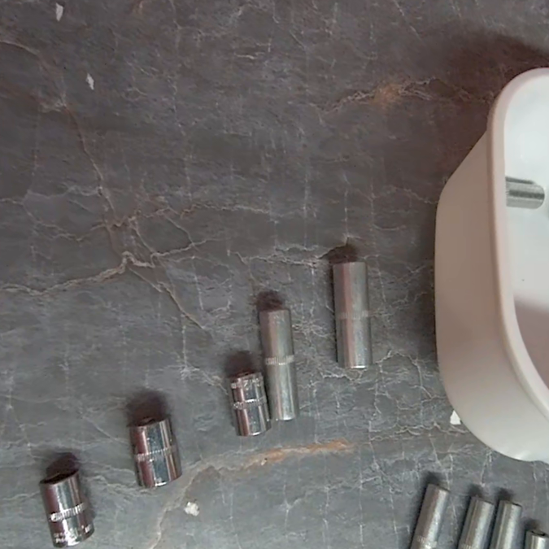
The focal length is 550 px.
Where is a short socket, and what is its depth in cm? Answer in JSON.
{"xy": [157, 464], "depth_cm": 23.3}
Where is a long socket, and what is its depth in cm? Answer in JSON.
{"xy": [429, 525], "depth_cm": 27.7}
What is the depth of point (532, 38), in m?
0.305
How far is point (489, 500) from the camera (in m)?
0.298
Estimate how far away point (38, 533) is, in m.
0.232
